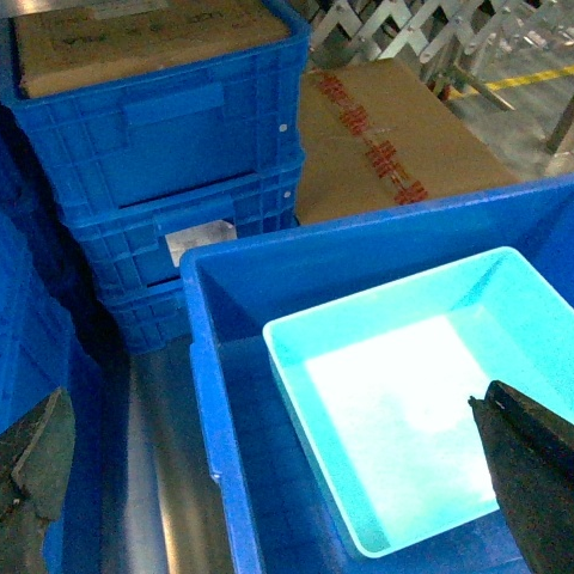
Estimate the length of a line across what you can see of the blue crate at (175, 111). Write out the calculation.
Actual size ≈ 30.3 cm
Edges: (20, 124), (296, 102)
Apparent size = √((296 - 20)² + (124 - 102)²) = 277 px
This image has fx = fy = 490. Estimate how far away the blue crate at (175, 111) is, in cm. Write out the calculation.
Distance from the camera = focal length × actual size / apparent size = 490 × 30.3 / 277 = 53.6 cm
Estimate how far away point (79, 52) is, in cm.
52.3
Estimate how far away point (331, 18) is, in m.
0.995
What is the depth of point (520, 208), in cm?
55.2
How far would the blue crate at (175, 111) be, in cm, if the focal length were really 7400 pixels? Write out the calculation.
Distance from the camera = focal length × actual size / apparent size = 7400 × 30.3 / 277 = 809.5 cm
